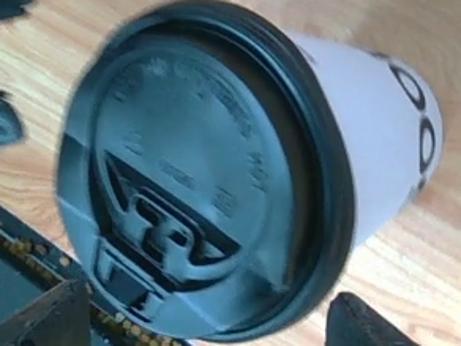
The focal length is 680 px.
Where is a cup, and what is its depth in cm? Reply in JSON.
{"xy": [210, 188], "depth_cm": 16.5}
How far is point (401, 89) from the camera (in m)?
0.217
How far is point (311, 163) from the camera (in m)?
0.155
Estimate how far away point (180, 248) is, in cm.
17.4
